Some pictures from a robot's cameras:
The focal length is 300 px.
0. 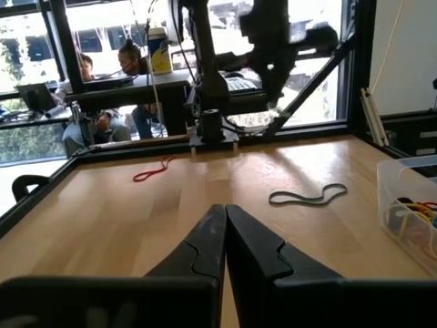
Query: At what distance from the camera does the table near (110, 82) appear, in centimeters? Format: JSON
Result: {"estimate_cm": 105.7}
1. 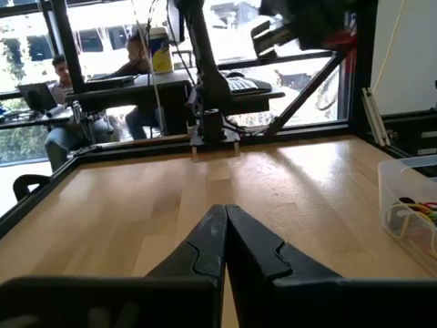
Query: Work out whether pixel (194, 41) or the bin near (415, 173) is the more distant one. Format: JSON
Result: {"estimate": "pixel (194, 41)"}
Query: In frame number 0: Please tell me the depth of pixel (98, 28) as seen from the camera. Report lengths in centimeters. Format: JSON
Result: {"estimate_cm": 256.5}
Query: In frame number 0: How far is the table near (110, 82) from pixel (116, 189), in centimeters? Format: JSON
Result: {"estimate_cm": 61.4}
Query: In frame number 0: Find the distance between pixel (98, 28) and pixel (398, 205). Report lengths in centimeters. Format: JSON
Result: {"estimate_cm": 284.5}
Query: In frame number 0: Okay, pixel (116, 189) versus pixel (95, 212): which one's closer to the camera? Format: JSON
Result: {"estimate": "pixel (95, 212)"}
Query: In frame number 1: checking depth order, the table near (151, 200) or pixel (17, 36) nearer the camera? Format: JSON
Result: {"estimate": "table near (151, 200)"}
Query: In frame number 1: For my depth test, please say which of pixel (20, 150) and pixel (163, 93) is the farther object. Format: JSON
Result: {"estimate": "pixel (20, 150)"}
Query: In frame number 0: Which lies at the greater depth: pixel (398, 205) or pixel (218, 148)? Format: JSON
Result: {"estimate": "pixel (218, 148)"}
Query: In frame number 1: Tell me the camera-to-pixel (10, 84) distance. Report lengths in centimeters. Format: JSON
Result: {"estimate_cm": 272.1}
